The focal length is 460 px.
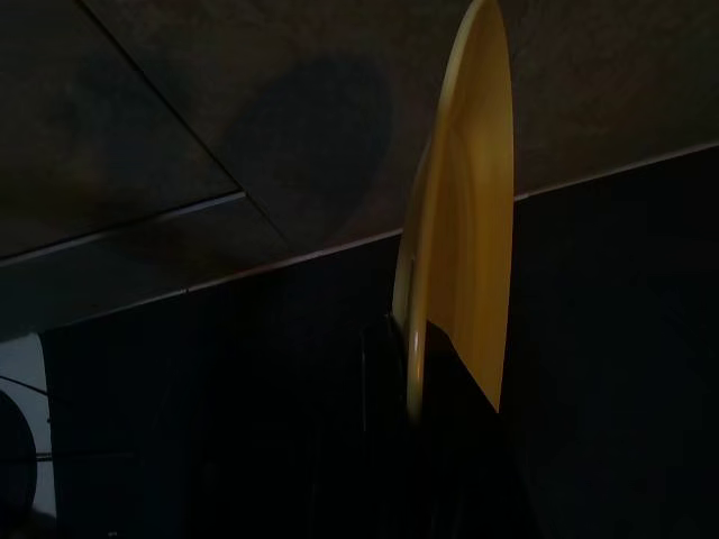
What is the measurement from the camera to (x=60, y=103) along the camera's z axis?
0.25 metres

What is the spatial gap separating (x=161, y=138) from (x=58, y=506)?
71.8cm

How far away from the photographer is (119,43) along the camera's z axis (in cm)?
22.3

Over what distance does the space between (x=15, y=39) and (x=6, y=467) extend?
0.80 m

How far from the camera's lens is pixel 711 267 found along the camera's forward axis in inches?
28.06

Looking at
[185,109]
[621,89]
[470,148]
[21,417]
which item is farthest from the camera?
[21,417]

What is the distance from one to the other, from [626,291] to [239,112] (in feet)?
2.18

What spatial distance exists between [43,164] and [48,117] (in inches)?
2.11

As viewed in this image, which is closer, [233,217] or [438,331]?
[438,331]

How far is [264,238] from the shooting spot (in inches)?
22.06

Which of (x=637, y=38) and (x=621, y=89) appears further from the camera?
(x=621, y=89)

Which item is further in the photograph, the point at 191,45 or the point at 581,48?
the point at 581,48

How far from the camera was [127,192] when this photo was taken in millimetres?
363

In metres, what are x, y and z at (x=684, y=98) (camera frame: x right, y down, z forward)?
(0.350, -0.180, 0.480)

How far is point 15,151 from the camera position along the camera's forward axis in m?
0.28

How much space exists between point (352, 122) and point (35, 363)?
0.74 m

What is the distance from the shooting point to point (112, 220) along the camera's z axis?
1.326 ft

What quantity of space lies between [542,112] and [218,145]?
0.30 m

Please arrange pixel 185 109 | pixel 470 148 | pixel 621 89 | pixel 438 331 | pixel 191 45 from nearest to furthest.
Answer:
pixel 438 331 < pixel 470 148 < pixel 191 45 < pixel 185 109 < pixel 621 89

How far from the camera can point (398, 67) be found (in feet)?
0.98

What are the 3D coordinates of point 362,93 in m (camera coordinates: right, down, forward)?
(0.003, -0.122, 0.318)

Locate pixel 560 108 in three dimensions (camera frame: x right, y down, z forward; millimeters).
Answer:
(191, -149, 424)

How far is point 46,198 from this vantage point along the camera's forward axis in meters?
0.34
